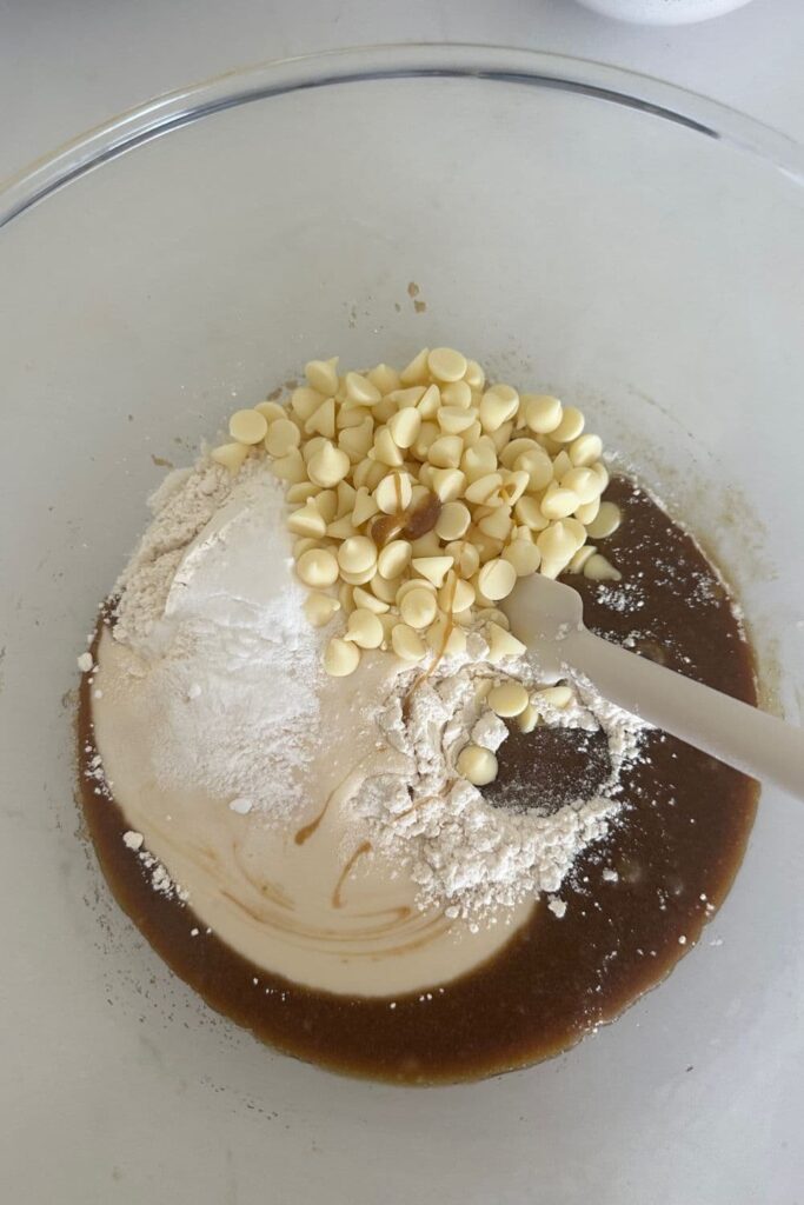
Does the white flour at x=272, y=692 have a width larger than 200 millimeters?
No.
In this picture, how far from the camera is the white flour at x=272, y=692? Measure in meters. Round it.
0.28 meters.
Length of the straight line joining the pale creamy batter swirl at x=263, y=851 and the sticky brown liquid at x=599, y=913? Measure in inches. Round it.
4 inches.
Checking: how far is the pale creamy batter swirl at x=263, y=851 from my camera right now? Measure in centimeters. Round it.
28 centimeters.
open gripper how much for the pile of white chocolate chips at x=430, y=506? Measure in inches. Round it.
4 inches.
